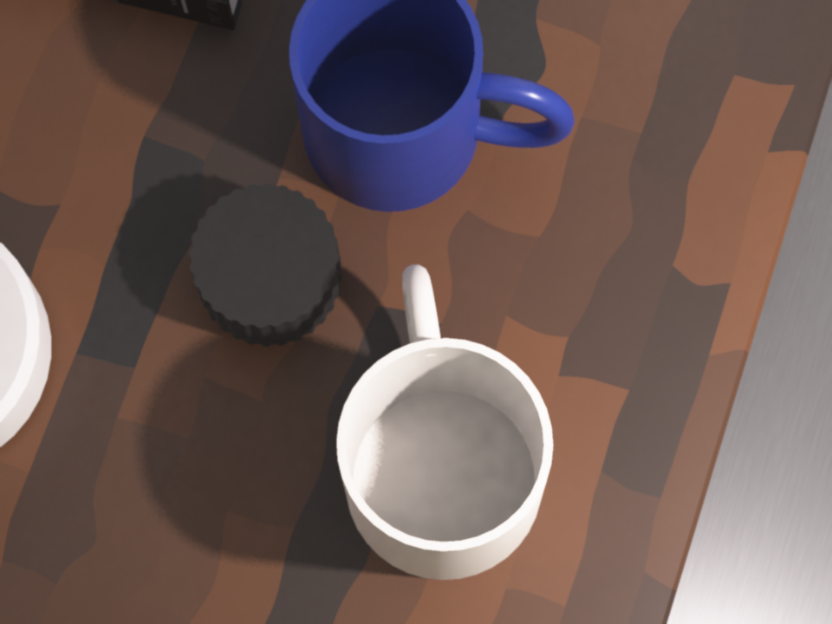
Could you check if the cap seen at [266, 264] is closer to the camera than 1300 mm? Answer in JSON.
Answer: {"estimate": true}
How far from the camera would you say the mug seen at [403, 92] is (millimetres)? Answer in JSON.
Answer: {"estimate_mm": 894}
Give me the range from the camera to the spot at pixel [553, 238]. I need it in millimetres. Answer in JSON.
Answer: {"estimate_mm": 883}
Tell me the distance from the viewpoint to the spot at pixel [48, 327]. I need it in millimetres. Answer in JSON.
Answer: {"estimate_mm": 868}
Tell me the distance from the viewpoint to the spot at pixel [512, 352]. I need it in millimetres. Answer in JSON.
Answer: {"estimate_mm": 872}
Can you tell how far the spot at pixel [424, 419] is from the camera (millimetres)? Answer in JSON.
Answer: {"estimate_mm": 862}
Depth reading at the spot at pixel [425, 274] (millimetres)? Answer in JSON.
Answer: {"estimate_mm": 816}
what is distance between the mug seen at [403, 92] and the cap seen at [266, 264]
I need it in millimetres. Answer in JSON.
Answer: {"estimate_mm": 98}
